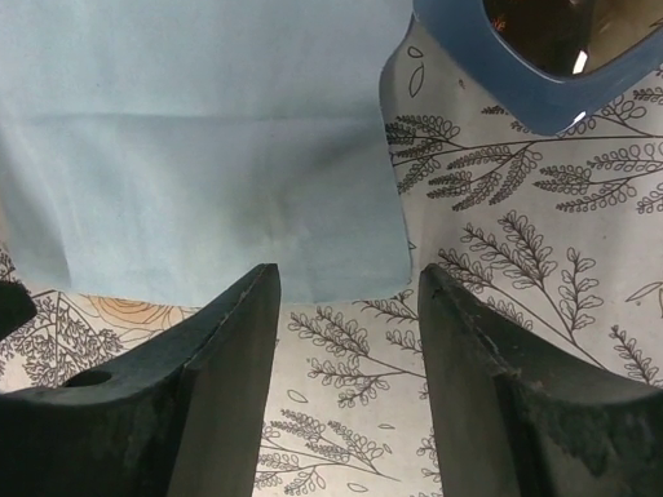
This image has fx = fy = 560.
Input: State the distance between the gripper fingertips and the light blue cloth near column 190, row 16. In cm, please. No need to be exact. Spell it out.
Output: eight centimetres
